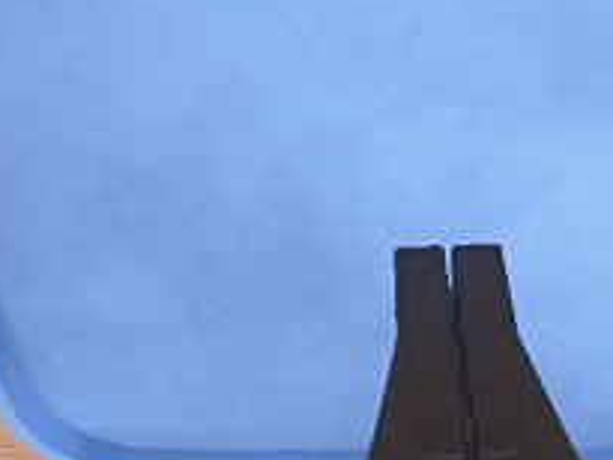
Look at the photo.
the spot at (189, 46) depth value: 19.1 cm
the spot at (315, 100) depth value: 19.8 cm
the spot at (240, 79) depth value: 19.5 cm
the spot at (10, 288) depth value: 25.2 cm
the spot at (578, 55) depth value: 18.3 cm
